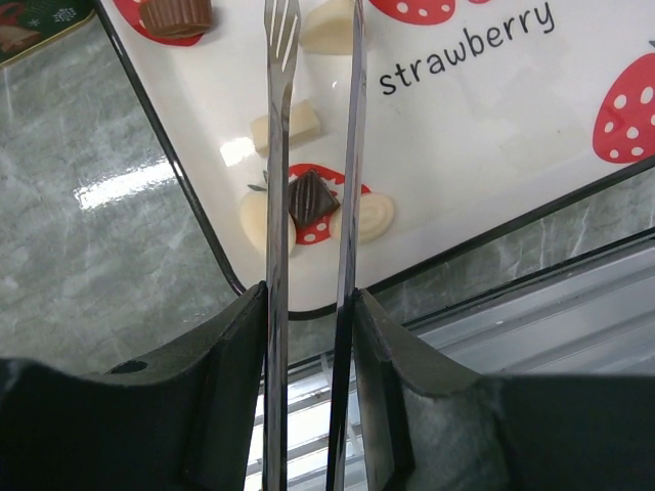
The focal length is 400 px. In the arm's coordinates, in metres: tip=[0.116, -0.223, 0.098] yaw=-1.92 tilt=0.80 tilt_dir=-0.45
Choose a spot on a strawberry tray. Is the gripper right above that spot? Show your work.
Strawberry tray: at (491, 133)
Going straight down, the gripper lands at: (301, 266)
Error right in the picture ≈ 0.111 m
Error up in the picture ≈ 0.079 m
Picture right, in the arm's axes = (cos(yaw), sin(yaw)) = (cos(-1.92), sin(-1.92)) = (-0.342, -0.940)
Picture up, in the arm's axes = (-sin(yaw), cos(yaw)) = (0.940, -0.342)
Move = error right * picture right + error up * picture up = 0.111 * (-0.342, -0.940) + 0.079 * (0.940, -0.342) = (0.036, -0.131) m
New position = tip + move = (0.116, -0.223) + (0.036, -0.131) = (0.152, -0.354) m
Distance to move = sqrt(0.036^2 + (-0.131)^2) = 0.136 m
Lined up (within 0.02 m)? 0.136 >= 0.02, so no
